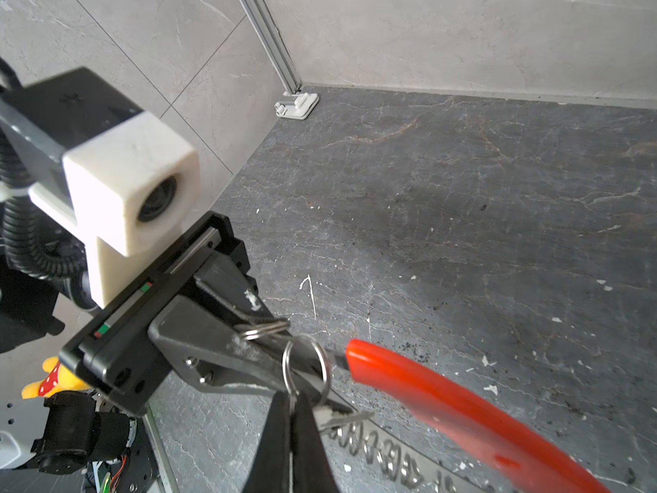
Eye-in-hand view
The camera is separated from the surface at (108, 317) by 0.11 meters.
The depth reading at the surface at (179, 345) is 0.11 meters.
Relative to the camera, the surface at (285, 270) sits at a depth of 0.47 meters.
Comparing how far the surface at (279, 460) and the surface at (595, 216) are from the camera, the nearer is the surface at (279, 460).
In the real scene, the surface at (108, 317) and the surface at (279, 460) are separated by 0.10 meters, point to point.
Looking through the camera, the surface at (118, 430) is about 0.41 meters away.
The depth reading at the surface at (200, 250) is 0.14 meters.
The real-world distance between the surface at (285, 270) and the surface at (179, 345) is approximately 0.35 meters.
